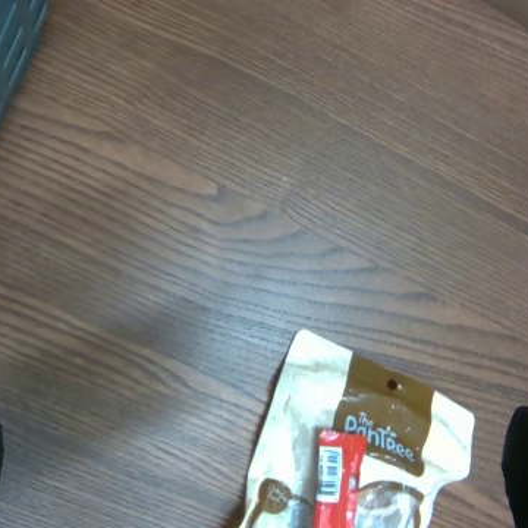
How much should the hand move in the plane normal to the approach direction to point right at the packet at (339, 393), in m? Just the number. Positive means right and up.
0.064, -0.149
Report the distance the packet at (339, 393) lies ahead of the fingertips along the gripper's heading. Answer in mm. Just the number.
182
